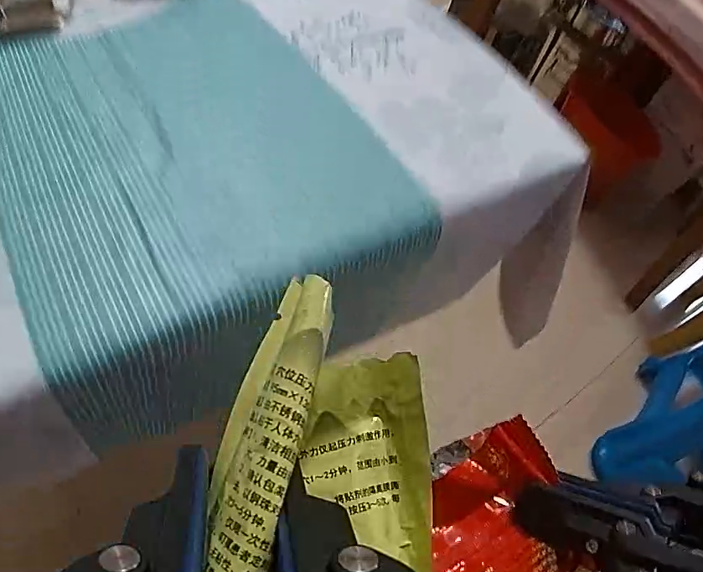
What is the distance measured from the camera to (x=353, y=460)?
0.390 feet

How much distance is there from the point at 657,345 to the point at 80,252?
138.5 cm

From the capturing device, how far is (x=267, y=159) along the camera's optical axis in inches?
10.98

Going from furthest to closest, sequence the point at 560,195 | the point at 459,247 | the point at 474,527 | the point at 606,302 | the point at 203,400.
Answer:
the point at 606,302 → the point at 560,195 → the point at 459,247 → the point at 203,400 → the point at 474,527

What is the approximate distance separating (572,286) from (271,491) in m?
1.26

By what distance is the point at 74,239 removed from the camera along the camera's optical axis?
0.22m

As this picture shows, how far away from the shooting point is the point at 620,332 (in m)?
1.19

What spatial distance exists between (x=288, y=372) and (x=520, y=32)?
166.6cm

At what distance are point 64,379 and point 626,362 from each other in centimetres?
126.4

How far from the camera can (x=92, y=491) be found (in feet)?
2.29

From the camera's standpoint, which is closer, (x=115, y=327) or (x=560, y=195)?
(x=115, y=327)

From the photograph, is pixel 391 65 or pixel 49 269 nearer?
pixel 49 269

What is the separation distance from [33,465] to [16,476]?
15 millimetres

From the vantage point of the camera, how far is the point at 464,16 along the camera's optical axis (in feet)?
4.33

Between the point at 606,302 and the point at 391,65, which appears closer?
the point at 391,65

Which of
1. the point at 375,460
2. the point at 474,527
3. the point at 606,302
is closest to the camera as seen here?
the point at 375,460

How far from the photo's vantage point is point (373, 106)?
0.33m

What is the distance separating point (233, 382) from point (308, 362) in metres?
0.20

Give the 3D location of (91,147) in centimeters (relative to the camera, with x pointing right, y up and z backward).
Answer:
(-14.0, 8.1, -25.4)

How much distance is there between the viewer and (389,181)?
0.29 meters

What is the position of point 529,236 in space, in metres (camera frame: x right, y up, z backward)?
(0.166, 0.046, -0.455)

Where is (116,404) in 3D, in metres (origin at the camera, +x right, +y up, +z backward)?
(-0.116, -0.059, -0.234)

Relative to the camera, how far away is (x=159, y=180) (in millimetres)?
253
